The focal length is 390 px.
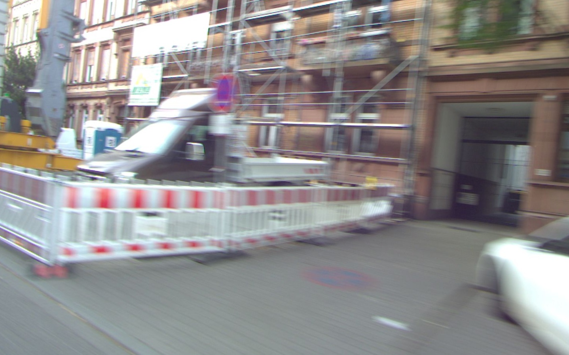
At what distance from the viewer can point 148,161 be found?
285 inches

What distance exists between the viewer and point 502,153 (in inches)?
811

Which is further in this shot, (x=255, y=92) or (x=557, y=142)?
(x=255, y=92)

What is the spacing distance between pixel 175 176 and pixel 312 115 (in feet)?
26.4

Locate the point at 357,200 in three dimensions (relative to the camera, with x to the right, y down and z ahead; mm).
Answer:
(1676, 502, 8882)

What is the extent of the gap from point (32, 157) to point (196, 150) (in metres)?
8.22

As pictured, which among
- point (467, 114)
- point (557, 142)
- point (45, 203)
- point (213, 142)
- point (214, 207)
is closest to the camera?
point (45, 203)

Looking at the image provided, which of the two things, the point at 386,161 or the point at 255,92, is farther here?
the point at 255,92

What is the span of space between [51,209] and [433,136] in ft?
34.2

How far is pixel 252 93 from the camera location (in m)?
16.8

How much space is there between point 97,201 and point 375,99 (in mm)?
11684

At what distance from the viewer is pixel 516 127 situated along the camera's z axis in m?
15.0

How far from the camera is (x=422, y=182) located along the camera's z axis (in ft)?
39.1

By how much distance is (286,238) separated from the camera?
6.86m

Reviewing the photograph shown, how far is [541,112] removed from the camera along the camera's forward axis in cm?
1003

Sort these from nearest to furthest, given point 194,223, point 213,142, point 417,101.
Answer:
point 213,142
point 194,223
point 417,101

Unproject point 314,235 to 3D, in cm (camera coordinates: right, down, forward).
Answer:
(58, 107, 744)

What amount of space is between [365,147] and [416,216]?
792 cm

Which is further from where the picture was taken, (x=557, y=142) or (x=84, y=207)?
(x=557, y=142)

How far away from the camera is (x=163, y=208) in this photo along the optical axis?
17.6ft

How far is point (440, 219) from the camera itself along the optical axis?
1316cm

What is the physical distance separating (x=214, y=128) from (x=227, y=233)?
2654 mm

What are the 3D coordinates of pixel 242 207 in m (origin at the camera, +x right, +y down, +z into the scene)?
(-0.64, 0.44, 6.10)
